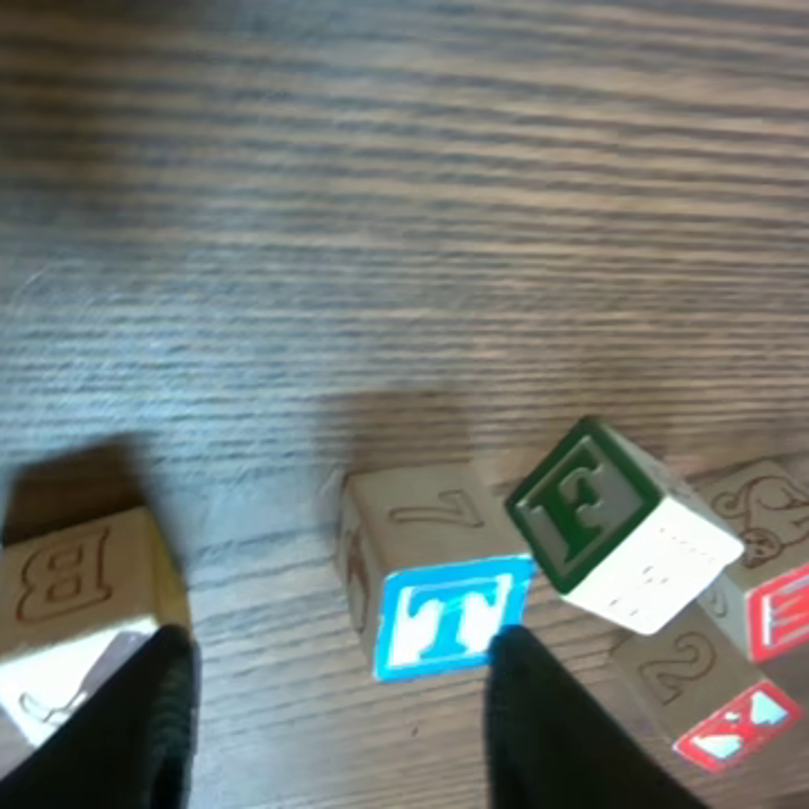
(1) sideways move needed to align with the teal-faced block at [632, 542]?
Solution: Right 5.9 centimetres
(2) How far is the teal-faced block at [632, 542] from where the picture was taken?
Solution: Around 14.0 centimetres
